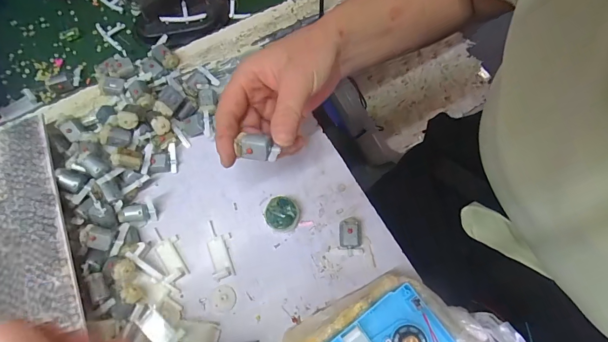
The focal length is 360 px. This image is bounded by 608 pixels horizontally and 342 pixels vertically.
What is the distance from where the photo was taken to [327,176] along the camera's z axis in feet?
1.237

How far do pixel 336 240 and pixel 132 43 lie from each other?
0.339 m

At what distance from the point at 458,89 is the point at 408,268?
823 mm

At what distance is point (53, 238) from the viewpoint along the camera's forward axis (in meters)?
0.303

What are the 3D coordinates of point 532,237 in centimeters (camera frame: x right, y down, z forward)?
(17.5, 5.1, 27.3)

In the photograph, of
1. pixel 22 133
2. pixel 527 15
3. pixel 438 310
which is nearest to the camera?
pixel 527 15

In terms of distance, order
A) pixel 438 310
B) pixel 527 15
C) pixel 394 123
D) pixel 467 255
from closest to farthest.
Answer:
pixel 527 15 < pixel 438 310 < pixel 467 255 < pixel 394 123

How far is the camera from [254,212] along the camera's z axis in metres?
0.365

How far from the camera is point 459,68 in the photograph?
1.019 metres

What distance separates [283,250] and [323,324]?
0.084 metres

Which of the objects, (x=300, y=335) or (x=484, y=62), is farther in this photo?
(x=484, y=62)

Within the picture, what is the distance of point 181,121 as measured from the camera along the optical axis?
391 millimetres

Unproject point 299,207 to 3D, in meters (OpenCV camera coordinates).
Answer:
(-0.005, 0.037, 0.365)

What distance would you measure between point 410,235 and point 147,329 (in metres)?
0.304

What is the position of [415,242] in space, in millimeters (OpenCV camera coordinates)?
(137, 88, 439)

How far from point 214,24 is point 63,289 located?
1.052 feet

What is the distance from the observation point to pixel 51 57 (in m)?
0.429

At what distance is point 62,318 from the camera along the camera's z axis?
0.277 metres

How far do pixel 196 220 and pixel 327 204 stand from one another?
5.26 inches

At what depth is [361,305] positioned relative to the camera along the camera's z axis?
29.2cm

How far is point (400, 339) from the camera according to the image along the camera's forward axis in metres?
0.289

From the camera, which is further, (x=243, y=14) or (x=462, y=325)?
(x=243, y=14)

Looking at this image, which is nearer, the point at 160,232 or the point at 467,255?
the point at 160,232
